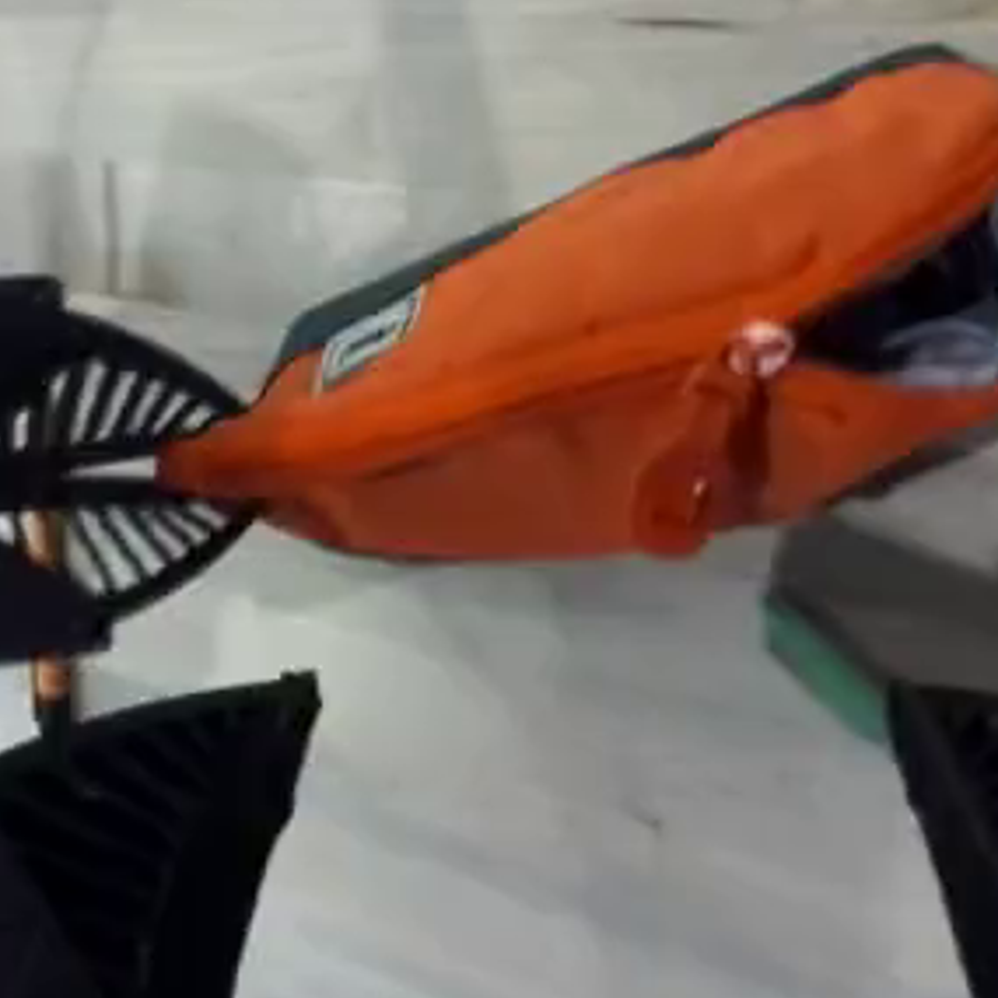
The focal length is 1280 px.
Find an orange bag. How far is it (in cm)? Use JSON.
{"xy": [618, 383], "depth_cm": 25.2}
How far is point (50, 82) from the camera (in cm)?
44.4
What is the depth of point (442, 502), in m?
0.310
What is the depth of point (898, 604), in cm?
31.7
